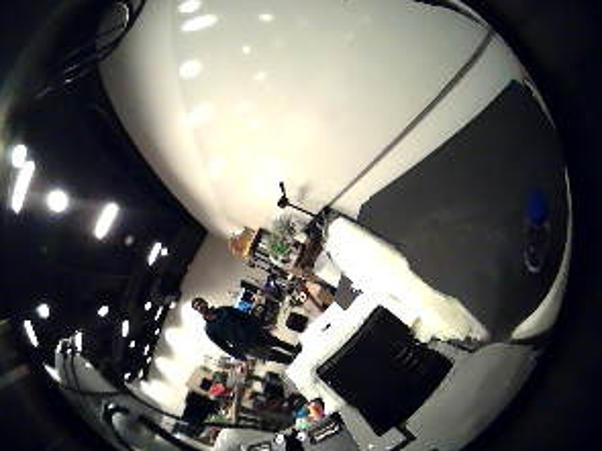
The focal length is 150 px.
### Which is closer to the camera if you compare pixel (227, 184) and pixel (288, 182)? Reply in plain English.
Comparing pixel (227, 184) with pixel (288, 182), the nearer to the camera is pixel (288, 182).

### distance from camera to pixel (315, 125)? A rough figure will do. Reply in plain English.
Pixel (315, 125) lies at roughly 0.70 m from the camera.

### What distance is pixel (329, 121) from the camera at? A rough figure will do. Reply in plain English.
The z-distance from the camera to pixel (329, 121) is 0.66 m.

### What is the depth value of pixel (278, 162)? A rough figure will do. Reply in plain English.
Measured from the camera, pixel (278, 162) is 1.04 m away.

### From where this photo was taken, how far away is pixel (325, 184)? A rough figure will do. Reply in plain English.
The depth of pixel (325, 184) is 1.06 m.

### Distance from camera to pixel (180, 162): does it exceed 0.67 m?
yes

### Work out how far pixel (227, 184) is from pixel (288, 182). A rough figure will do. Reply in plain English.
Taking depth into account, pixel (227, 184) and pixel (288, 182) are 0.86 m apart.

